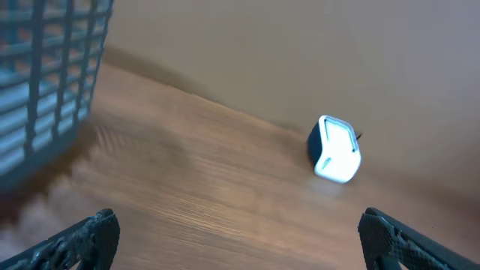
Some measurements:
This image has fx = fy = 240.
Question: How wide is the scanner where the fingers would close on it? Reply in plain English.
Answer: A grasp on the scanner requires a jaw opening of about 11.5 centimetres.

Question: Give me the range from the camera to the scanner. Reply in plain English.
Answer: The distance from the camera to the scanner comes out to 48.9 centimetres.

